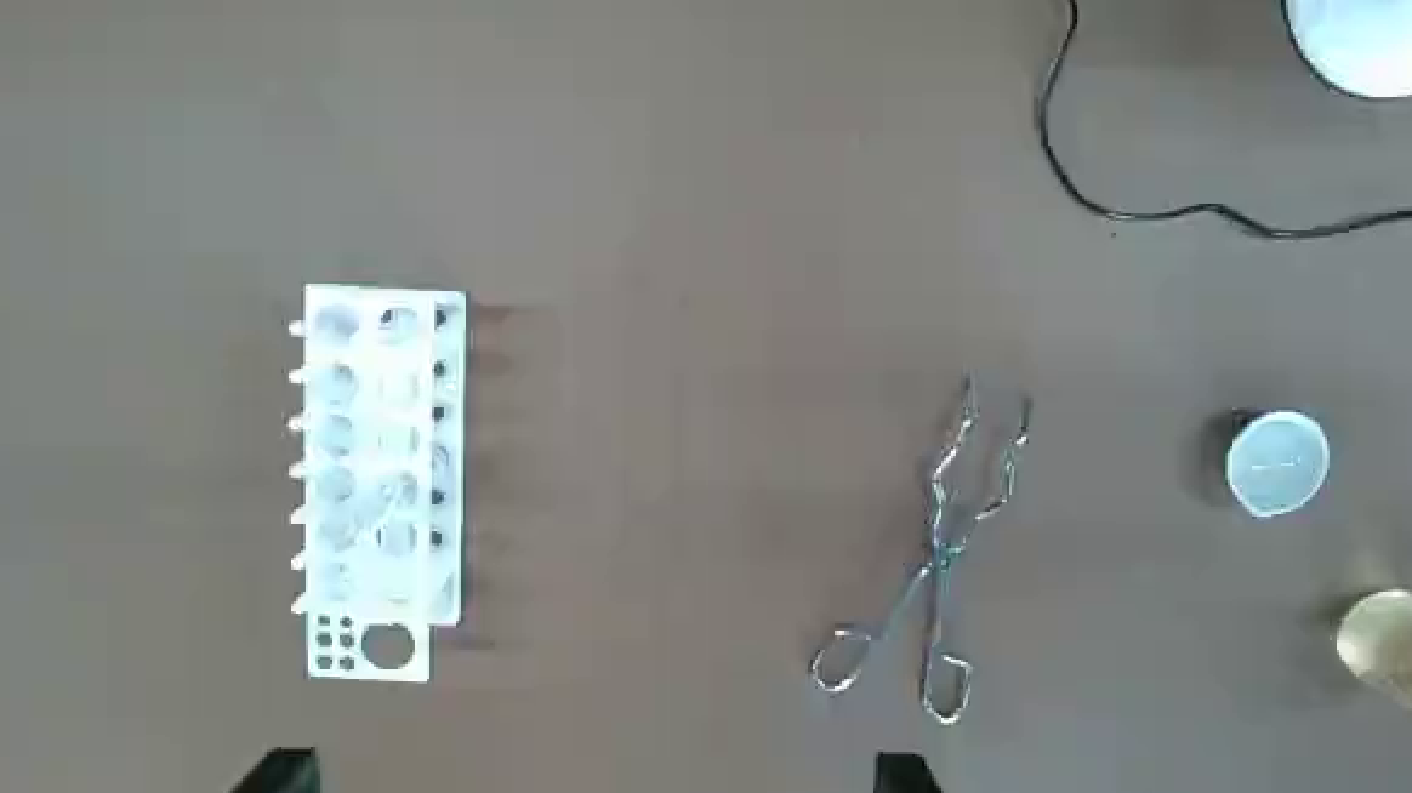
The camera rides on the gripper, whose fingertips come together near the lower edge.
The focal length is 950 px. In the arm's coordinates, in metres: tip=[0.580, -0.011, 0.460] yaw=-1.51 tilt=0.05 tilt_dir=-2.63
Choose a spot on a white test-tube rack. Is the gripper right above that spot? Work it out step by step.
White test-tube rack: pixel (379, 483)
Where the gripper would land: (639, 419)
Error right in the image ≈ -0.143 m
Error up in the image ≈ -0.023 m
Image right, in the arm's axes = (cos(yaw), sin(yaw)) = (cos(-1.51), sin(-1.51)) = (0.061, -0.998)
Image up, in the arm's axes = (-sin(yaw), cos(yaw)) = (0.998, 0.061)
Move = error right × image right + error up × image up = -0.143 × (0.061, -0.998) + (-0.023) × (0.998, 0.061) = (-0.032, 0.141) m
Goal = tip + move = (0.580, -0.011) + (-0.032, 0.141) = (0.548, 0.130) m
Length of the move = √((-0.032)² + 0.141²) = 0.145 m
Lined up (within 0.02 m)? 0.145 ≥ 0.02, so no
